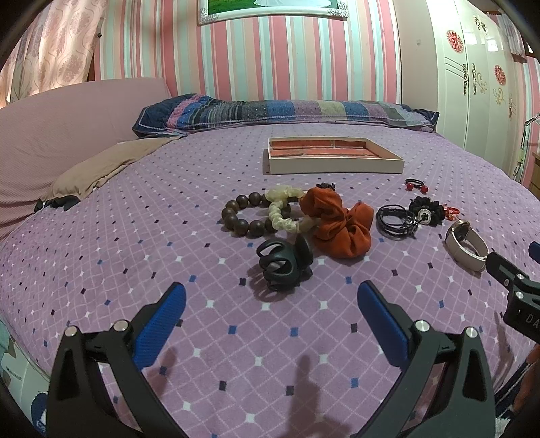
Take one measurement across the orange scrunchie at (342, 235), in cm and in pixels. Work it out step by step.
Actual size ~ 6.7 cm
Edge pixels: (332, 256), (337, 193)
Size in pixels = sqrt((337 - 332)**2 + (256 - 193)**2) = 63 px
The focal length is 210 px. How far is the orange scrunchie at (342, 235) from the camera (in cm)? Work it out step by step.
Depth = focal length * actual size / size in pixels = 210 * 6.7 / 63 = 22.3 cm
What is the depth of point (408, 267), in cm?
19.2
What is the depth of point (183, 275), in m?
0.20
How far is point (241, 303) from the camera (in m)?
0.18
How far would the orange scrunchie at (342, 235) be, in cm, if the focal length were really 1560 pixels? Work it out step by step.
Depth = focal length * actual size / size in pixels = 1560 * 6.7 / 63 = 165.9 cm
